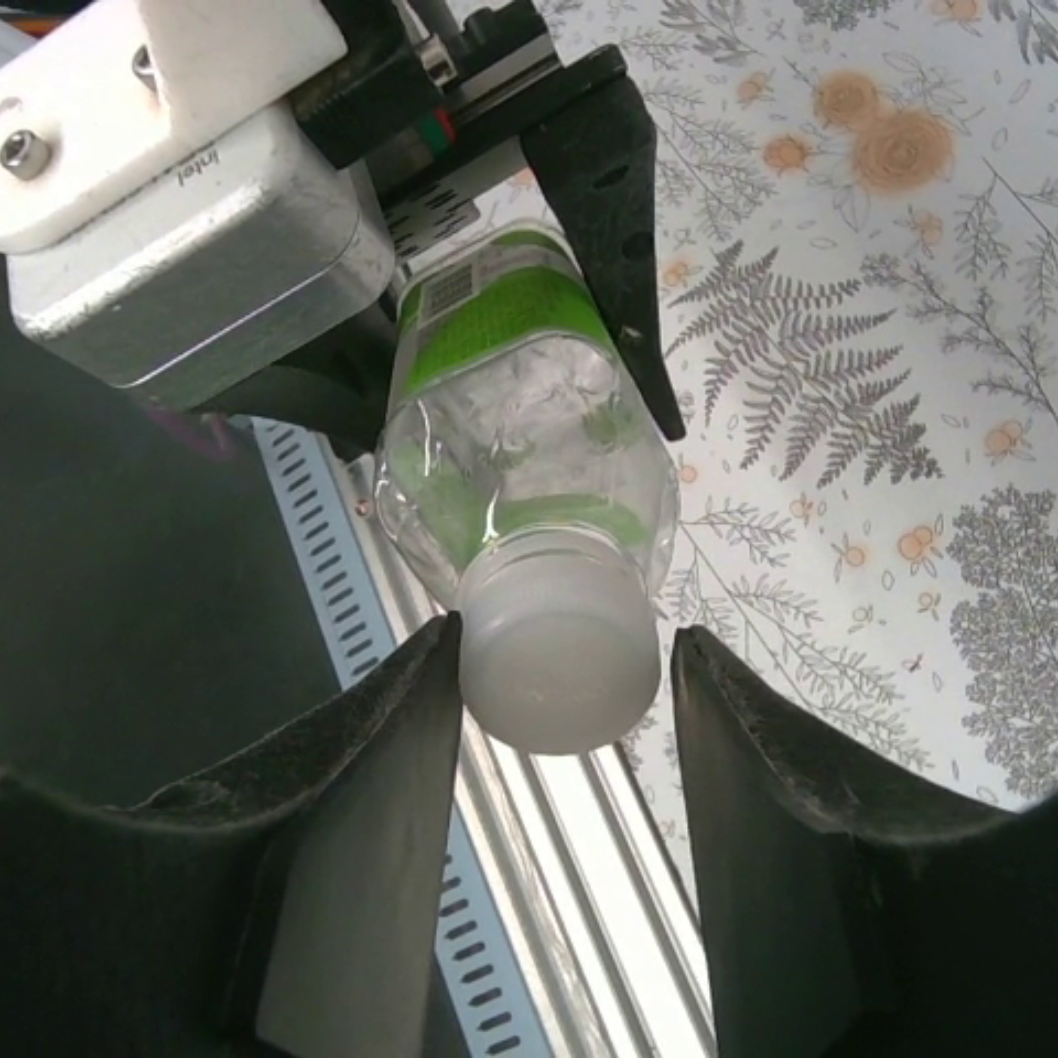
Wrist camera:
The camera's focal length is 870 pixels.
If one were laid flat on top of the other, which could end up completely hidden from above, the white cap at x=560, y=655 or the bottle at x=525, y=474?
the white cap
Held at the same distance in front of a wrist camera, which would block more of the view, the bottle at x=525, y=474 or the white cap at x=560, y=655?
the bottle
